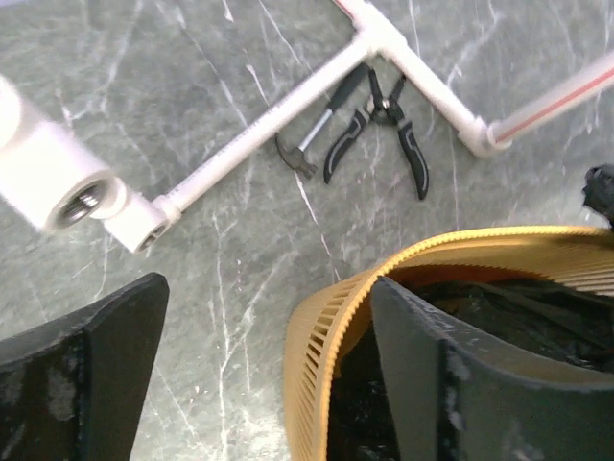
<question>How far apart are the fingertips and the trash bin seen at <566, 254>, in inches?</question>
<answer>7.3</answer>
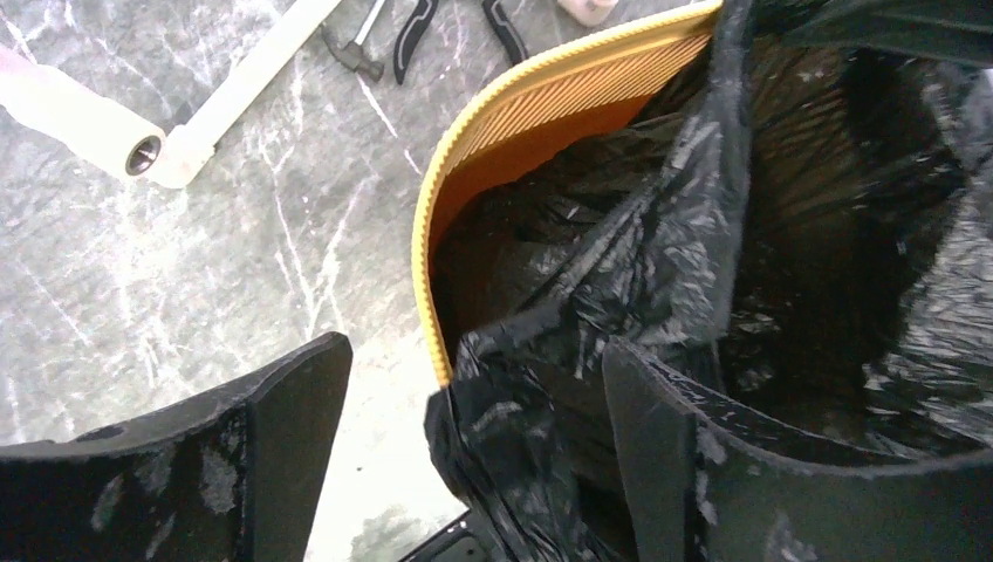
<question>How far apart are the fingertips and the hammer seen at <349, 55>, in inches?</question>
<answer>15.6</answer>
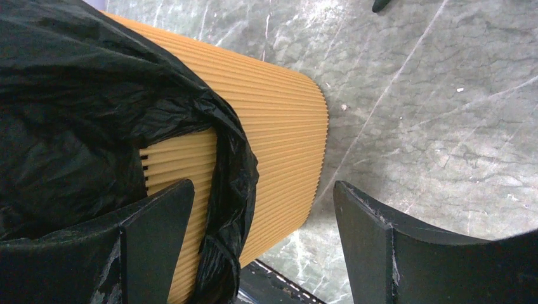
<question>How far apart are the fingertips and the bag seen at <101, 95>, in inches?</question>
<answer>3.4</answer>
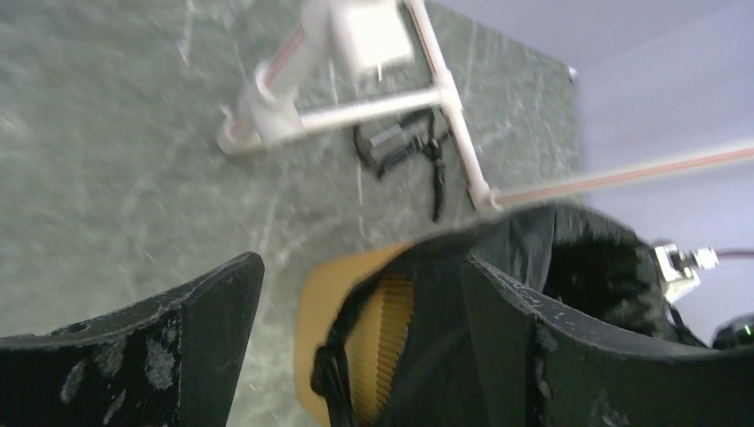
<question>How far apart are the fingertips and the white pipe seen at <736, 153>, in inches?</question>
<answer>17.0</answer>
